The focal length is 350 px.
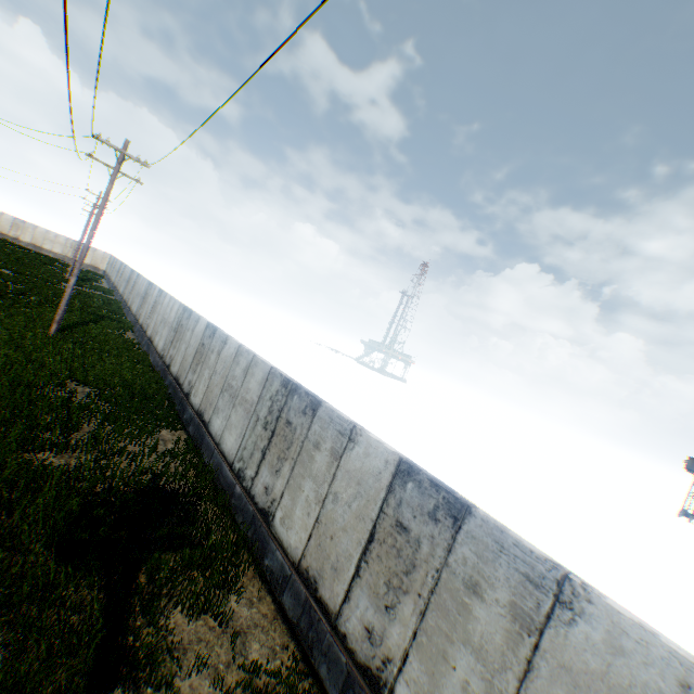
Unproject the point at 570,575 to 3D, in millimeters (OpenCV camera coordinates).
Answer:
(2373, 2419, 3678)

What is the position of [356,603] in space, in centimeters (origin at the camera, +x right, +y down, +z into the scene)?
(14, 398, 539)

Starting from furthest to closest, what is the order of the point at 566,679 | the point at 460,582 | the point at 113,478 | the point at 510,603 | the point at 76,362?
the point at 76,362 → the point at 113,478 → the point at 460,582 → the point at 510,603 → the point at 566,679

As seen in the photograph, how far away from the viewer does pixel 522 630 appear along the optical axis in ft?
12.5

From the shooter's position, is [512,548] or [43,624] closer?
[512,548]

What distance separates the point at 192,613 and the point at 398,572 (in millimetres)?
3481

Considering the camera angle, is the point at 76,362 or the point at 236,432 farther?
the point at 76,362

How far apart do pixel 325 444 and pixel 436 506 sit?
104 inches

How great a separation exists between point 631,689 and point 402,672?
8.68 feet

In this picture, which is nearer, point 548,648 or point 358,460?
point 548,648

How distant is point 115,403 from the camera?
11547 millimetres

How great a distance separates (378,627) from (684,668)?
3436 millimetres

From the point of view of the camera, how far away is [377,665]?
4.86 metres

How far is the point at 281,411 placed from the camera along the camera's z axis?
838 cm

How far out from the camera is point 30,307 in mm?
19484

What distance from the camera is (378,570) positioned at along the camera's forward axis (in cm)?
527

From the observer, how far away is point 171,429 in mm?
11805

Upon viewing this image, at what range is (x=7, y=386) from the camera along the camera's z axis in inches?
395

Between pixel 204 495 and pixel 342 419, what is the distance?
463 cm

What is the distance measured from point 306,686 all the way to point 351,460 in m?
3.42

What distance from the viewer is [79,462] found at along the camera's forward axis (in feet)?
27.8

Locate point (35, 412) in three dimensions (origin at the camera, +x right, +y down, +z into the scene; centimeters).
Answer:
(-833, 175, 927)

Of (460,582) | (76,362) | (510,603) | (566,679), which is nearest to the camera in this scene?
(566,679)
